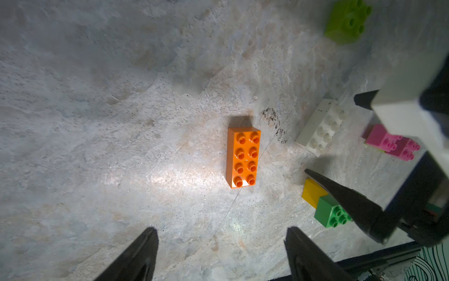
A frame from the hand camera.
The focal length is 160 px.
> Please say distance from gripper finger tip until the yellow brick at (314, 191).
Approx. 7.5 in
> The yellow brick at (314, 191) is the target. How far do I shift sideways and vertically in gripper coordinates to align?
5.3 in right, then 2.9 in down
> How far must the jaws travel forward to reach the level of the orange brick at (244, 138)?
Approx. 3.4 in
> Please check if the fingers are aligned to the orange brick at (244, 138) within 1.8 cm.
No
